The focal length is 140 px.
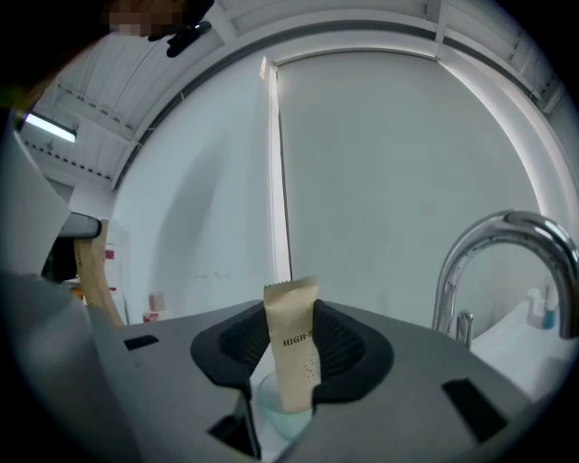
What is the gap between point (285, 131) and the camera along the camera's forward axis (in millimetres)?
516

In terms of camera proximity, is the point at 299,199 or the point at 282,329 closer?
the point at 282,329

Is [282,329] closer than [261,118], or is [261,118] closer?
[282,329]

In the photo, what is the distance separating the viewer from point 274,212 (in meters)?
0.40

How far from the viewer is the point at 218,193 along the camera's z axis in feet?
1.06

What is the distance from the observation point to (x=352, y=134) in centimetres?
39.1

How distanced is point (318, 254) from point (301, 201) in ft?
0.57

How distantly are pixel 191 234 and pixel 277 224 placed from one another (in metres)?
0.24

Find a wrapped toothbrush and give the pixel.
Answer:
[294,348]

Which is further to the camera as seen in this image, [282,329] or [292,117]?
[292,117]

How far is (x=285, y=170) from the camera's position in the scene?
18.43 inches

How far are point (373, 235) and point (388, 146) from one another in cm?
28.9

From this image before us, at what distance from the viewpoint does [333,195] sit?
15.20 inches

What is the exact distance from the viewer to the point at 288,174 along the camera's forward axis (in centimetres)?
46.0

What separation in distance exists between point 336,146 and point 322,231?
0.989ft

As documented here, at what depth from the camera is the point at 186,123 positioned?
515mm

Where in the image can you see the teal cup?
[272,408]

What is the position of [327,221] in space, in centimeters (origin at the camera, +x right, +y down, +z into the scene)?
(10.3, -3.1, 38.1)

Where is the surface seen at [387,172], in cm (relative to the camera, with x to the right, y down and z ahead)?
(27.4, -16.9, 32.2)
